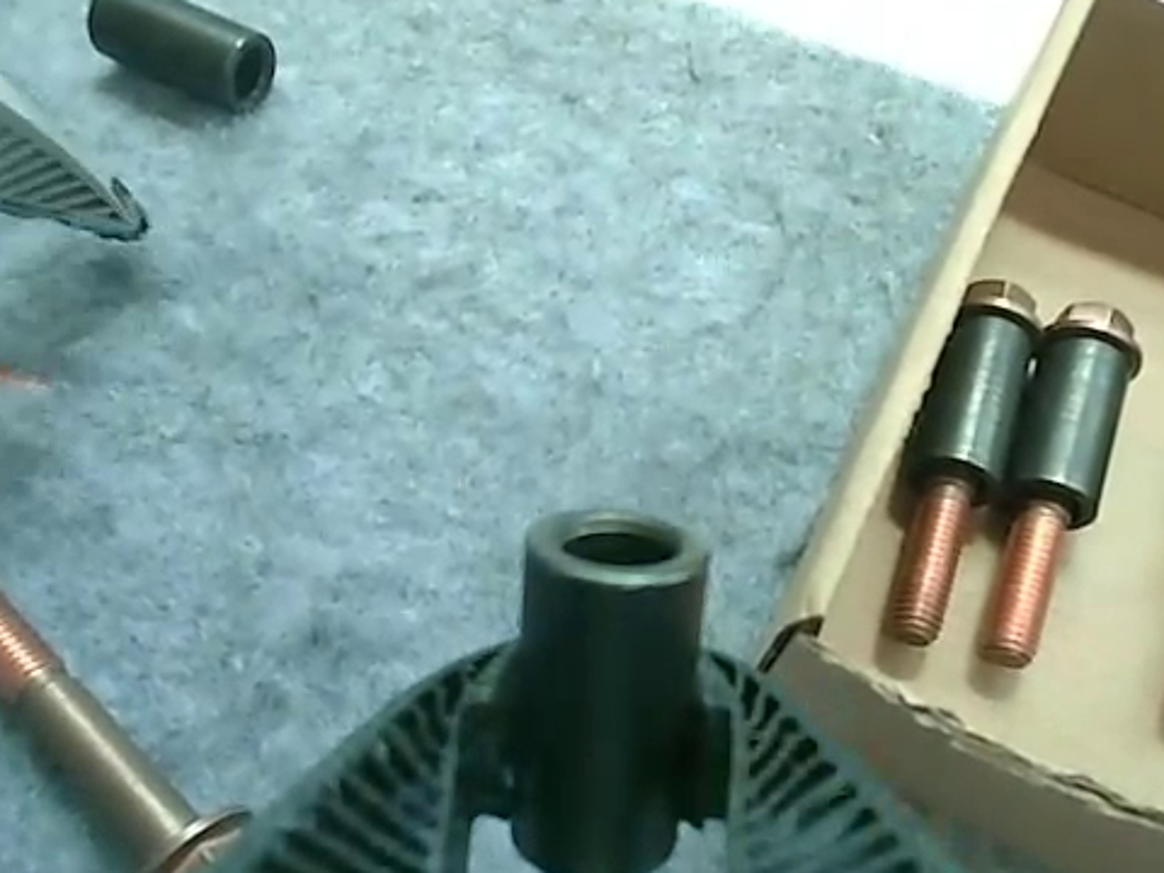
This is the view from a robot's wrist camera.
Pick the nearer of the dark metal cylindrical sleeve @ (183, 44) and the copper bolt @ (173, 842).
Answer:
The copper bolt
